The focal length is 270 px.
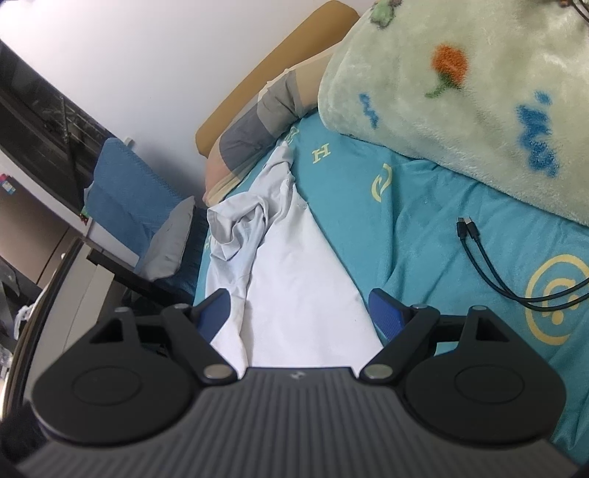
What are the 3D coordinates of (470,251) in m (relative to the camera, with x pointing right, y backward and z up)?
(0.171, -0.235, -0.023)

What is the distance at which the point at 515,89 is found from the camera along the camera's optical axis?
14.0 centimetres

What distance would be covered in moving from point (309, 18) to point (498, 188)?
0.973m

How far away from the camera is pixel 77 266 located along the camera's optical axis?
0.674m

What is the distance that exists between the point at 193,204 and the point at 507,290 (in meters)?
1.107

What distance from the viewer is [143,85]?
97.4 centimetres

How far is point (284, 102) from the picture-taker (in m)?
0.682

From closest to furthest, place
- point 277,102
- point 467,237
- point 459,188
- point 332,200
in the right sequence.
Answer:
point 467,237 < point 459,188 < point 332,200 < point 277,102

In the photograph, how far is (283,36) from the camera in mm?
890

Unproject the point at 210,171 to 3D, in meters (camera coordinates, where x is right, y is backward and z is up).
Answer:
(-0.278, -0.811, 0.180)

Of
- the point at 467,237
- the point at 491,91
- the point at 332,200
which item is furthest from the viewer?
the point at 332,200

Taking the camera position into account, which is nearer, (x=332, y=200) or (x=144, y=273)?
(x=332, y=200)

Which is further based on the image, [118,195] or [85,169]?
[85,169]

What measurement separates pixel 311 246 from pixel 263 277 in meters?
0.091

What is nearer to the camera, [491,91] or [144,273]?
[491,91]

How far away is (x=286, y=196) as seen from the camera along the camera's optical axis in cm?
47.8

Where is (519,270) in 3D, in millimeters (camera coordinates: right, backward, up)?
(197, -185, -37)

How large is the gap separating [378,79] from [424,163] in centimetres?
12.8

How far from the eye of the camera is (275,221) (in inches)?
18.05

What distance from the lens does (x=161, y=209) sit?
117.6cm

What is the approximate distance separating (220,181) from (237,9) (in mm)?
722

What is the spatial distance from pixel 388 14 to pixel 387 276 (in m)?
0.299

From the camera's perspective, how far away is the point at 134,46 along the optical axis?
0.840 m
